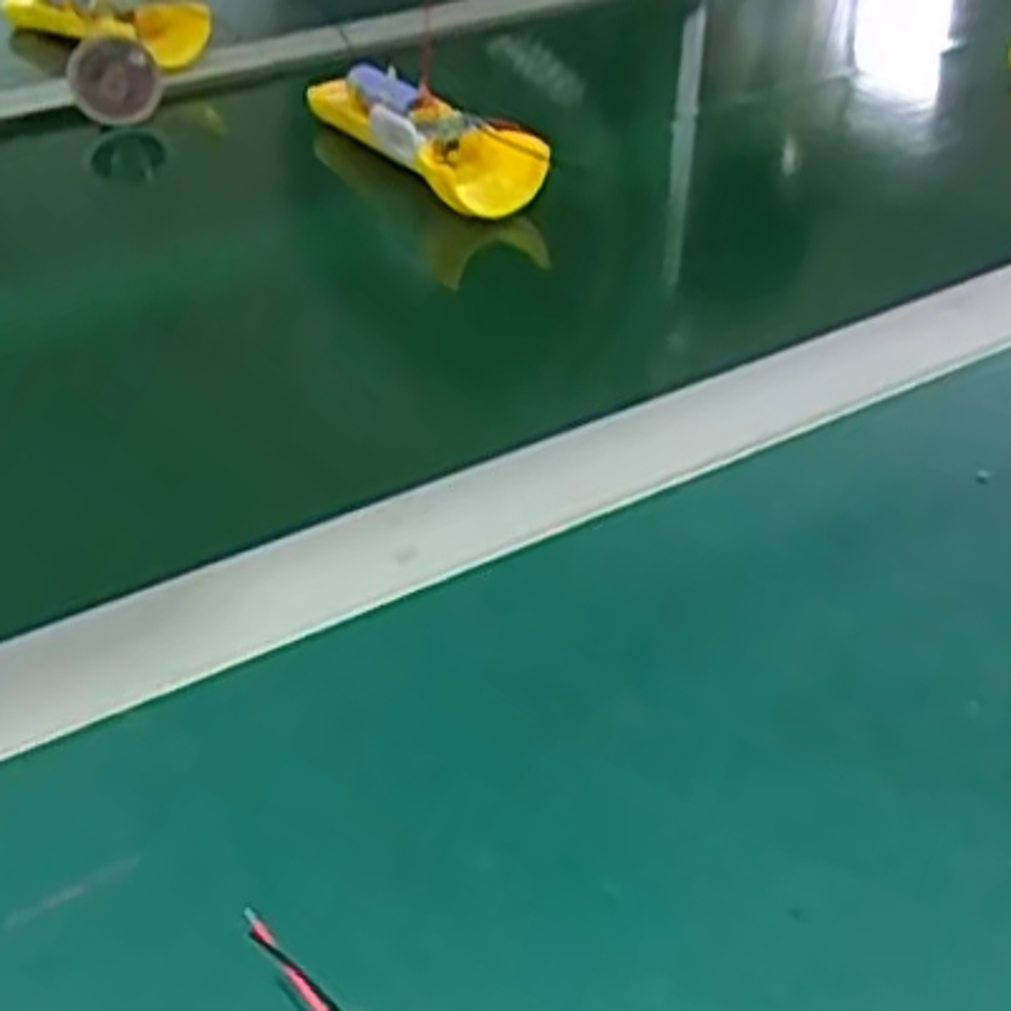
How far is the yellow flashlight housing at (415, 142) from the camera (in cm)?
65.6
